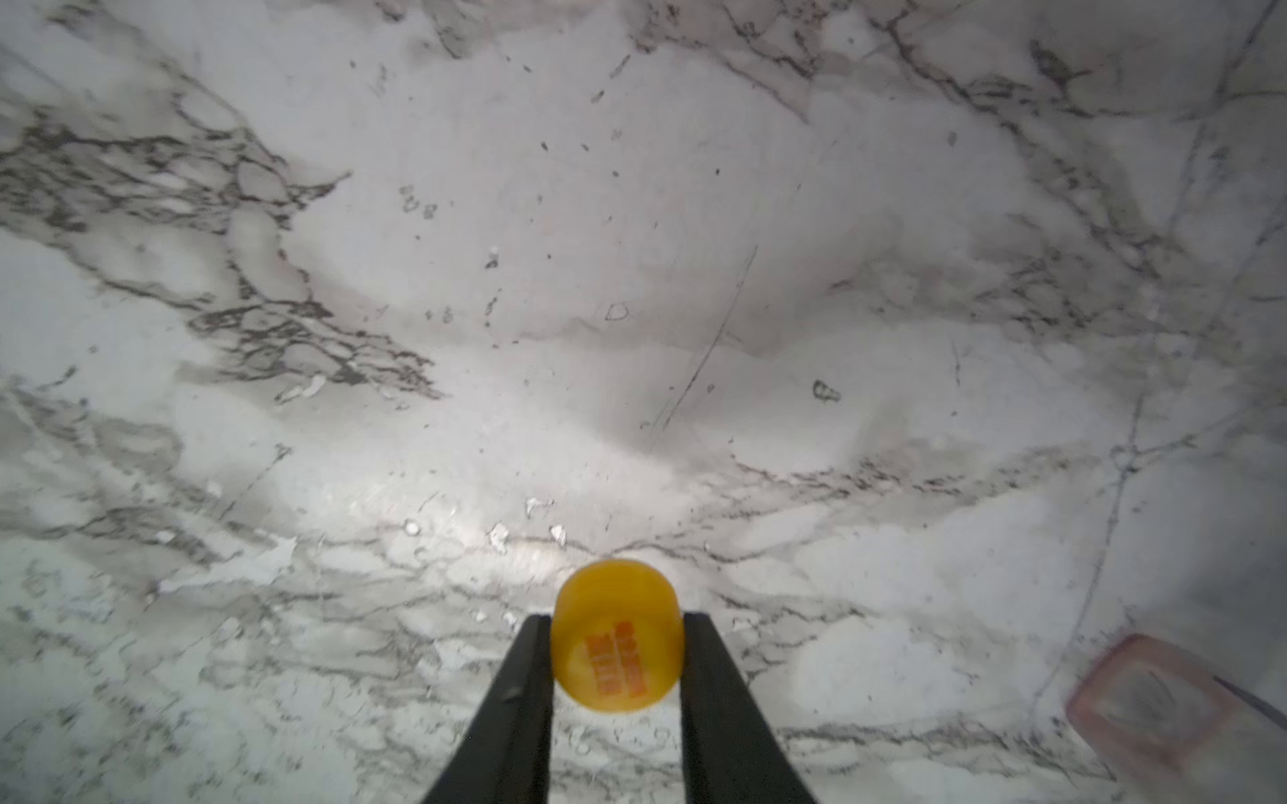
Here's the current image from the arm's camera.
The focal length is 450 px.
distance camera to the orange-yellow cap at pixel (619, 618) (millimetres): 85
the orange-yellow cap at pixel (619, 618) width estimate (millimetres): 26
